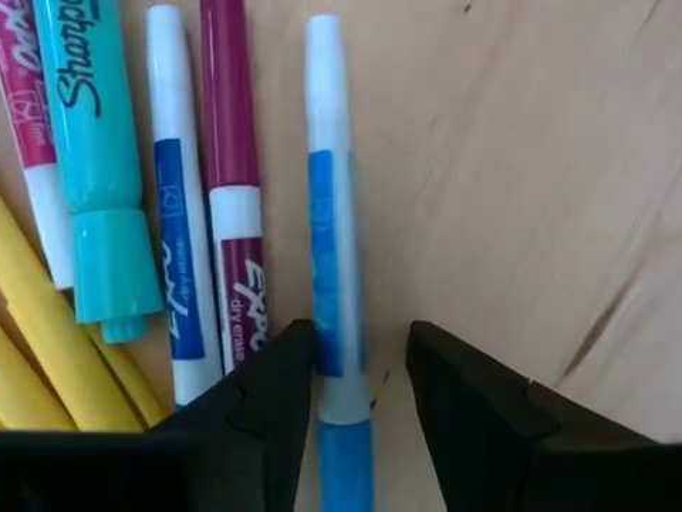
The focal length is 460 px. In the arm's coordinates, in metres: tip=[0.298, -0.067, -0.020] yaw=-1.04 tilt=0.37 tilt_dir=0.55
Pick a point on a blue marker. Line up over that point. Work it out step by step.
Blue marker: pixel (330, 214)
Where the gripper would land: (348, 342)
Error right in the image ≈ -0.004 m
Error up in the image ≈ 0.030 m
Image right, in the arm's axes = (cos(yaw), sin(yaw)) = (cos(-1.04), sin(-1.04)) = (0.506, -0.862)
Image up, in the arm's axes = (-sin(yaw), cos(yaw)) = (0.862, 0.506)
Move = error right × image right + error up × image up = -0.004 × (0.506, -0.862) + 0.030 × (0.862, 0.506) = (0.024, 0.019) m
New position = tip + move = (0.298, -0.067) + (0.024, 0.019) = (0.322, -0.048) m
Length of the move = √(0.024² + 0.019²) = 0.031 m
Already lined up (within 0.02 m)? 0.031 ≥ 0.02, so no
